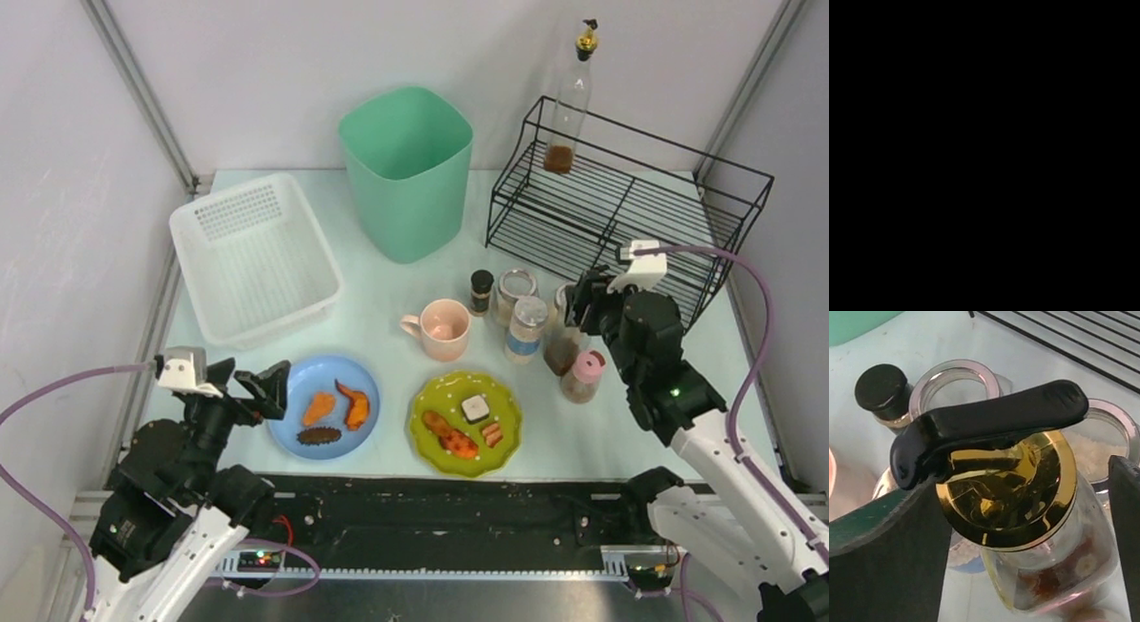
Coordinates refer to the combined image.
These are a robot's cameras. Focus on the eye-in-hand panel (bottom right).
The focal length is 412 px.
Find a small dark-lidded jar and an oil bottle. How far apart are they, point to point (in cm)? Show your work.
Small dark-lidded jar: at (882, 390), depth ≈ 30.8 cm
Oil bottle: at (1007, 493), depth ≈ 11.7 cm
Difference in the image plane ≈ 11.4 cm
Depth difference = 30.8 - 11.7 = 19.1 cm
Total distance = √(difference in the image plane² + depth difference²) = √(11.4² + 19.1²) = 22.2 cm
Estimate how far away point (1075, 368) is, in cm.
41.3
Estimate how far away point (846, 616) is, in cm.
6.3
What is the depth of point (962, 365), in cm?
30.7
